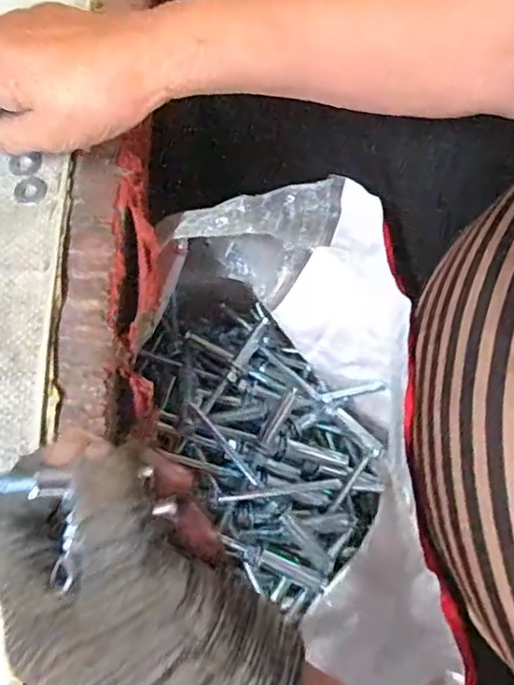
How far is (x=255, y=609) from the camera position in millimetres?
249

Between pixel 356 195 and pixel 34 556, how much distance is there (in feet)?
0.884

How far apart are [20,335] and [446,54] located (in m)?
0.265

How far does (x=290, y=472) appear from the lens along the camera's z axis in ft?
1.572

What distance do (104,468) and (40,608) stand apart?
0.160 ft

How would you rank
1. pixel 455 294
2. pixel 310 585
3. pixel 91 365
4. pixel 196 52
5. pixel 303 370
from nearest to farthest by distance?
pixel 196 52
pixel 91 365
pixel 455 294
pixel 310 585
pixel 303 370

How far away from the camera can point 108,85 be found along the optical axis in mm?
274

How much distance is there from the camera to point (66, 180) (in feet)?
1.117

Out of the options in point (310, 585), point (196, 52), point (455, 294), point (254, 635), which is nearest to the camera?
point (254, 635)

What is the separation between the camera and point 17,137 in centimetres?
30.0

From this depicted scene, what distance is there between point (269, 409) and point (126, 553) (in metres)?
0.280

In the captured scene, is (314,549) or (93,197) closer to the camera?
(93,197)

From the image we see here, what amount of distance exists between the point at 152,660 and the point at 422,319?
8.99 inches

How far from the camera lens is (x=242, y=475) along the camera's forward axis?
46.2 centimetres

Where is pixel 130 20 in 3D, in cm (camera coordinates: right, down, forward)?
(-6.3, -15.9, 27.8)

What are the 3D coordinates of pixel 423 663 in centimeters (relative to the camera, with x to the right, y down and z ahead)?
(8.6, 16.2, 36.6)

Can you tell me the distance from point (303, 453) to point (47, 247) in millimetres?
246

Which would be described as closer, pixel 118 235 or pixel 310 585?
pixel 118 235

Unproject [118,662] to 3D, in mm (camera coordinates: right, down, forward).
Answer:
(-45, 100, 220)

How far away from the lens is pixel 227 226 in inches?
15.37

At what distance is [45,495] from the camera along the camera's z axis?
24.4 centimetres

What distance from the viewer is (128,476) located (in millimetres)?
244
